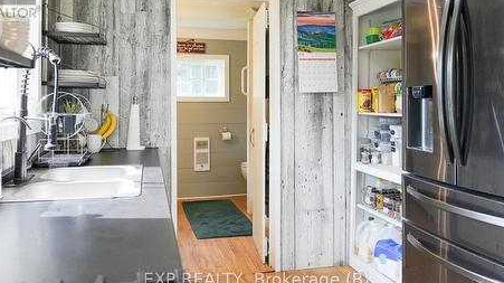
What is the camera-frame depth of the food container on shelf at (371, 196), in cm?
322.7
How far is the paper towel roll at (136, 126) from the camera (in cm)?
288.9
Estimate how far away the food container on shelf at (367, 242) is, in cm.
323.8
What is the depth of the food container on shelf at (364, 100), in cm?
318.6
